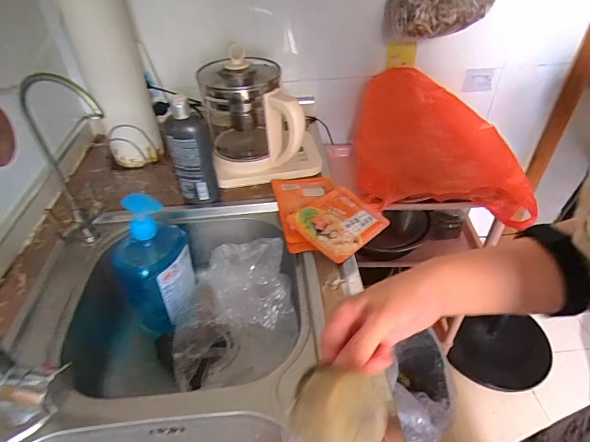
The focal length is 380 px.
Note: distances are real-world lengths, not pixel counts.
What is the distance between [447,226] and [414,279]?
750 mm

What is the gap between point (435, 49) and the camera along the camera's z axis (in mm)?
930

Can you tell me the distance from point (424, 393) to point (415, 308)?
1.208ft

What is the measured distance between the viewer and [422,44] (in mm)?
895

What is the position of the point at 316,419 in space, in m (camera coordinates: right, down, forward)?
(0.015, 0.138, 0.265)

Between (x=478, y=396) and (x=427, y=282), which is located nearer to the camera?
(x=427, y=282)

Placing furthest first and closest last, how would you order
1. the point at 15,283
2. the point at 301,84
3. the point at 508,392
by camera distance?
1. the point at 508,392
2. the point at 301,84
3. the point at 15,283

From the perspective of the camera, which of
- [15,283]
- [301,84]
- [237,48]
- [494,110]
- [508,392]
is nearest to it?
[15,283]

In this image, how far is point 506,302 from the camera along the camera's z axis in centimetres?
33.6

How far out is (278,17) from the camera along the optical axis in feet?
3.406

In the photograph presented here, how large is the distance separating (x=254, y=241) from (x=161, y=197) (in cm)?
22.3

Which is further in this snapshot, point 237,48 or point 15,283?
point 237,48

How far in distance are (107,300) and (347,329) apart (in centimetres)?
51.3

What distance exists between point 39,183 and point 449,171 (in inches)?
32.61

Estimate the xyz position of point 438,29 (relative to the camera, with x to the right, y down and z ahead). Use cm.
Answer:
(28.7, -38.2, 75.8)

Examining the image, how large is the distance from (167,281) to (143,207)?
0.145m

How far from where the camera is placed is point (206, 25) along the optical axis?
1010mm

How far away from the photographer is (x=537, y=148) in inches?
43.46

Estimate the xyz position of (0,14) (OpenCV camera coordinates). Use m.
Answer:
(-0.530, -0.373, 0.684)

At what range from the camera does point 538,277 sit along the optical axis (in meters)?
0.323

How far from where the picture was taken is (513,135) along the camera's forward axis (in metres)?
1.075

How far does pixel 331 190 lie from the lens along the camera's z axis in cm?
72.5

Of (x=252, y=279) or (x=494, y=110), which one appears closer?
(x=252, y=279)
